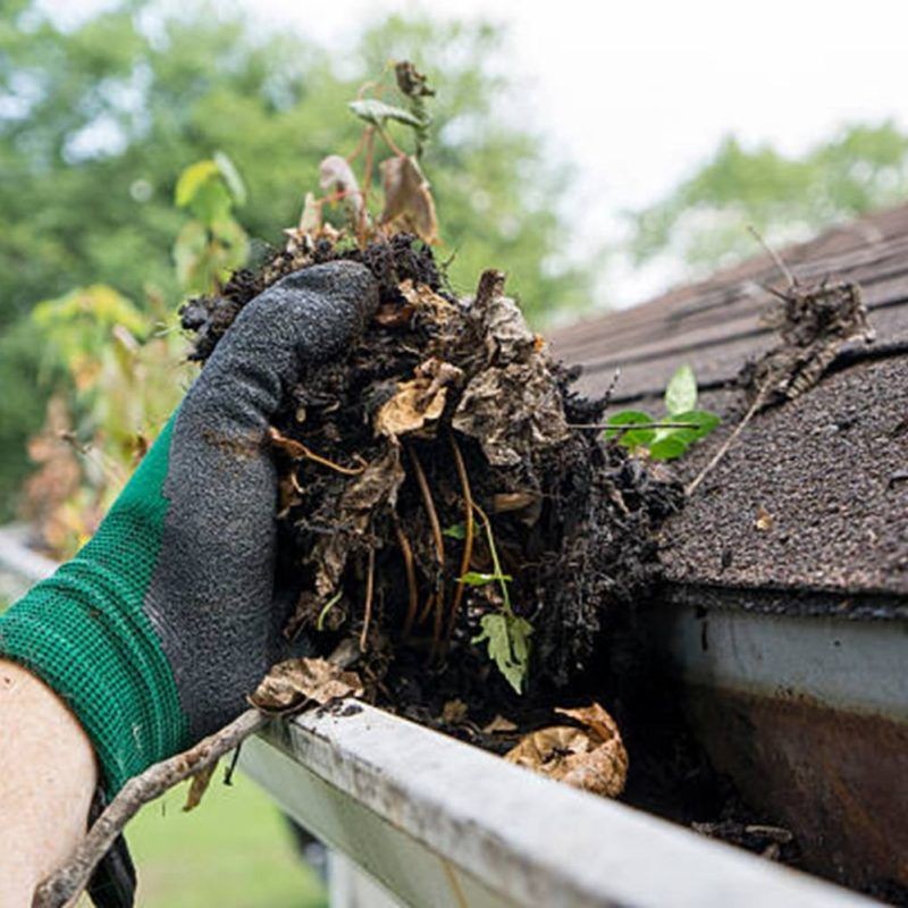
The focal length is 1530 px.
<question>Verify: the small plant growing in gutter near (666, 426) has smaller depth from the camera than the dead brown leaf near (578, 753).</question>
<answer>no</answer>
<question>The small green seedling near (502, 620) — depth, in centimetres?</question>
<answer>It's about 48.9 centimetres away.</answer>
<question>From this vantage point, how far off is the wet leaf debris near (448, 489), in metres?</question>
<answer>I'd estimate 0.498 metres.</answer>
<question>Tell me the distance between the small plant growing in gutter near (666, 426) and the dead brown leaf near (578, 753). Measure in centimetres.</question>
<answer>13.6 centimetres or so.</answer>
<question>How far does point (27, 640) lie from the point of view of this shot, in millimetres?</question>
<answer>I'd say 456 millimetres.</answer>
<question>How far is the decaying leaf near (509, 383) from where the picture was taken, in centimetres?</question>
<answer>It's 48.8 centimetres away.</answer>
